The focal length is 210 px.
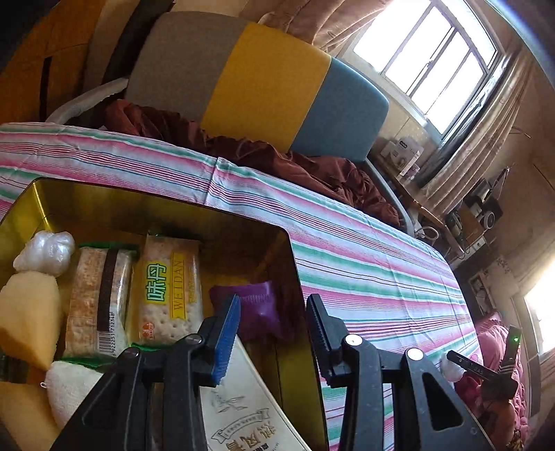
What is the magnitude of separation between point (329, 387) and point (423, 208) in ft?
3.396

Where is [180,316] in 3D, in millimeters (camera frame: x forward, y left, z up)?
(136, 66, -53)

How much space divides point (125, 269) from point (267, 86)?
2.607 ft

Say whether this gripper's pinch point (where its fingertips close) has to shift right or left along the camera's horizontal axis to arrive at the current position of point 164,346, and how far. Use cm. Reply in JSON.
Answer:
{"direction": "left", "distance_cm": 7.4}

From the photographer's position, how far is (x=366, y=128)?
81.1 cm

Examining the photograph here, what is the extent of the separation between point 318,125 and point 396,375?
2.960 ft

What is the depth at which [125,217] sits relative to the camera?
16.3 centimetres

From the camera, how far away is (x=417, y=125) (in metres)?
1.068

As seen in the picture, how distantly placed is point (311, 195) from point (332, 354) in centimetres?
35.4

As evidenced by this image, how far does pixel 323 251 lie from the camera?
0.297 m

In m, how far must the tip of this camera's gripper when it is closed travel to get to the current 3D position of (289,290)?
0.037

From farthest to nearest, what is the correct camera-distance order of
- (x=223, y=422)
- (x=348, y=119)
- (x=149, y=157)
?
1. (x=348, y=119)
2. (x=149, y=157)
3. (x=223, y=422)

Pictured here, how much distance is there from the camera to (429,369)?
2.00 inches

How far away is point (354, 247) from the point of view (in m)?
0.351

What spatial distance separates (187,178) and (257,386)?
261 millimetres

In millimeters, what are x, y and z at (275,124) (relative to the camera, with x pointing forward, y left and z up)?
(748, -8, 463)

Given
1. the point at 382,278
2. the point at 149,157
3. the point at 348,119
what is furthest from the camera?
the point at 348,119

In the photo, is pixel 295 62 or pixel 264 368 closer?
pixel 264 368

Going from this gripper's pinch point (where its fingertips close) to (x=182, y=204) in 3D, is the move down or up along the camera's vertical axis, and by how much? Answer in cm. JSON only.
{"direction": "up", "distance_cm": 6.7}

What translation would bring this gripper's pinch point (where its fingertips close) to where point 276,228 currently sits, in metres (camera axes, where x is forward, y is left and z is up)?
(0.061, -0.003, 0.047)

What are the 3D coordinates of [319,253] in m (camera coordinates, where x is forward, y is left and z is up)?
(0.293, -0.065, -0.015)

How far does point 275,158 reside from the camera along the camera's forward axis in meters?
0.371

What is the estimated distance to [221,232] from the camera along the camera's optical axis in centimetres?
19.2

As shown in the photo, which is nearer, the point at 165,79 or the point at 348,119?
the point at 165,79

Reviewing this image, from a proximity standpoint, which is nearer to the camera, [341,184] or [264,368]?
[264,368]

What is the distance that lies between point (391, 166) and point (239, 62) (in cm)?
102.6

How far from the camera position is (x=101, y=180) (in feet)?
0.651
